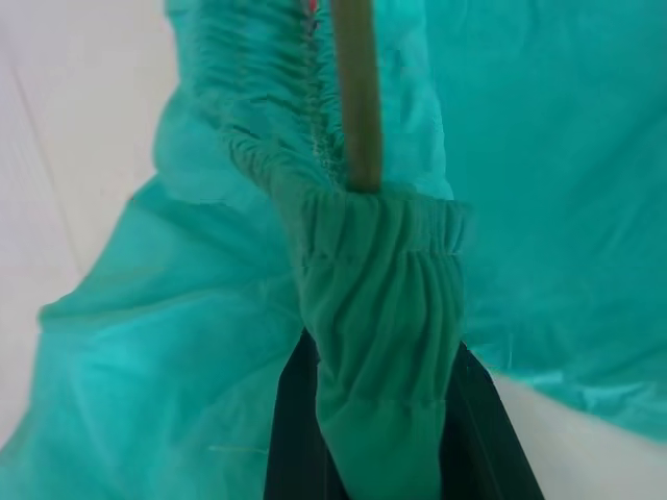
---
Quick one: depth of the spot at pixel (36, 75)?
~233 millimetres
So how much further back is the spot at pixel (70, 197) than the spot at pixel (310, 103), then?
~125 millimetres
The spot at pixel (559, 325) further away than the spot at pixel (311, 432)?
yes
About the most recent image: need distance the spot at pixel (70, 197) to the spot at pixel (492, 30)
~212 millimetres
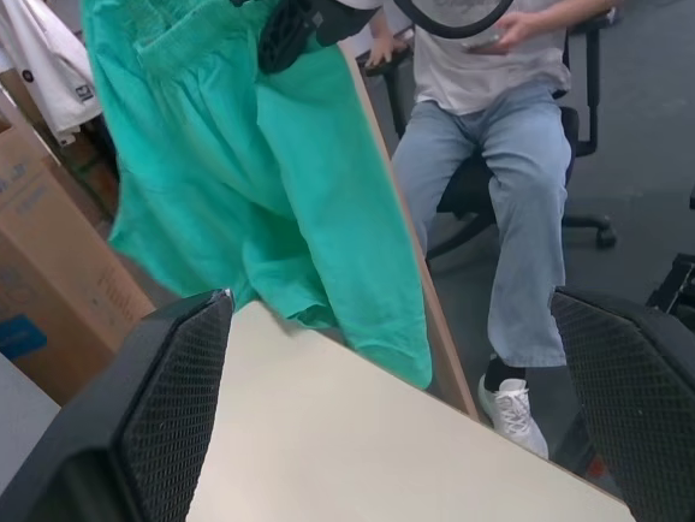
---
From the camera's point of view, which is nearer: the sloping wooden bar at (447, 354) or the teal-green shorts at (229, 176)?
the teal-green shorts
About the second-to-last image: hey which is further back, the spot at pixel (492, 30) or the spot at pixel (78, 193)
the spot at pixel (78, 193)
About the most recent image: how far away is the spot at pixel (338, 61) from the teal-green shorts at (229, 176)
~122 millimetres
